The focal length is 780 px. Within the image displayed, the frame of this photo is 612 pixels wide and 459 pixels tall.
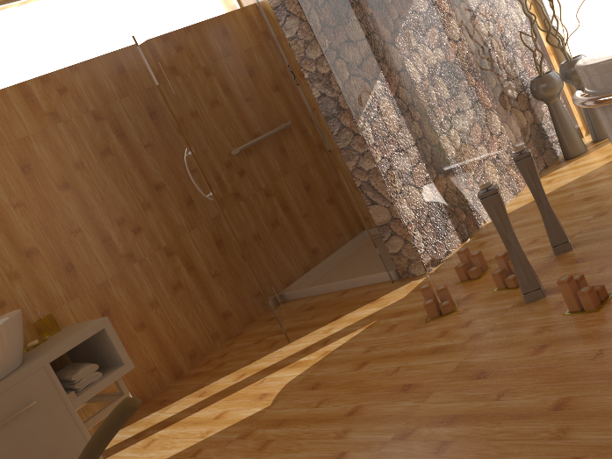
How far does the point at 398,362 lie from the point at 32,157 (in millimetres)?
2166

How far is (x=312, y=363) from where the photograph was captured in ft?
11.3

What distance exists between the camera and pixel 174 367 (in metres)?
4.26

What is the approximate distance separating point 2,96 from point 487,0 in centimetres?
284

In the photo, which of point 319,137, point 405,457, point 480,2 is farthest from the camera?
point 319,137

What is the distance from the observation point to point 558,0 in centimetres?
501

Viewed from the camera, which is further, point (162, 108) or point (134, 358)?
point (162, 108)

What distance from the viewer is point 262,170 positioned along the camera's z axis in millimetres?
4923

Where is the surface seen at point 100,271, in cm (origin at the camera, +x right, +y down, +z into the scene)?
(-107, 22, 408)

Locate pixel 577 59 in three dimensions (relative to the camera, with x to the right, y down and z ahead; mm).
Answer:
(1672, -1049, 4730)

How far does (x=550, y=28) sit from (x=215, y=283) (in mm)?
2559

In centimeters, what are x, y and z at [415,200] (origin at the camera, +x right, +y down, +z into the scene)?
(55, -15, 390)

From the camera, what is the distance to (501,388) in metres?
2.40

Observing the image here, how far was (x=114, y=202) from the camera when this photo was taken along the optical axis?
4.21 meters

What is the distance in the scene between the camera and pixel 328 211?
17.2 ft

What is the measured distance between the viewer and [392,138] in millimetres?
3870

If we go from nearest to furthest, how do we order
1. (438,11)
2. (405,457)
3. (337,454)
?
(405,457) < (337,454) < (438,11)

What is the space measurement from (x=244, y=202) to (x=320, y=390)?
6.28ft

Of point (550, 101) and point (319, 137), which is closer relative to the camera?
point (550, 101)

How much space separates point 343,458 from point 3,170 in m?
2.35

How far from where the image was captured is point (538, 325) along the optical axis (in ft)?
8.87

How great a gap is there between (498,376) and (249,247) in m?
2.12

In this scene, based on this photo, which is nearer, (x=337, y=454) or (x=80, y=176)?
(x=337, y=454)
